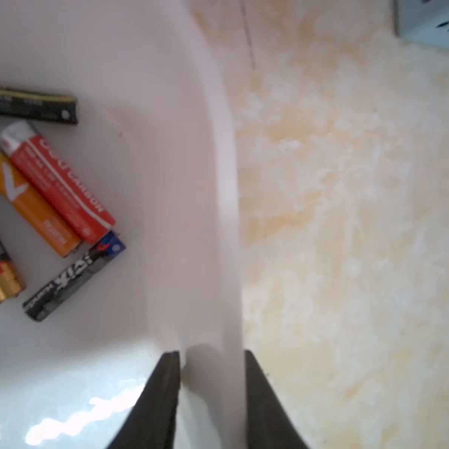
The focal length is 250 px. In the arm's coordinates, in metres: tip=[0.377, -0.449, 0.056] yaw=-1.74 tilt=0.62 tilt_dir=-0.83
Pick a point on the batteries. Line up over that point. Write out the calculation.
Batteries: at (28, 201)
Going straight down, the gripper lands at: (175, 326)
Error right in the picture ≈ -0.061 m
Error up in the picture ≈ 0.058 m
Picture right, in the arm's axes = (cos(yaw), sin(yaw)) = (cos(-1.74), sin(-1.74)) = (-0.168, -0.986)
Picture up, in the arm's axes = (-sin(yaw), cos(yaw)) = (0.986, -0.168)
Move = error right · picture right + error up · picture up = -0.061 · (-0.168, -0.986) + 0.058 · (0.986, -0.168) = (0.067, 0.050) m
Goal = tip + move = (0.377, -0.449) + (0.067, 0.050) = (0.444, -0.399) m
Length of the move = √(0.067² + 0.050²) = 0.084 m
Lined up before the move (within 0.02 m)? 0.084 ≥ 0.02, so no
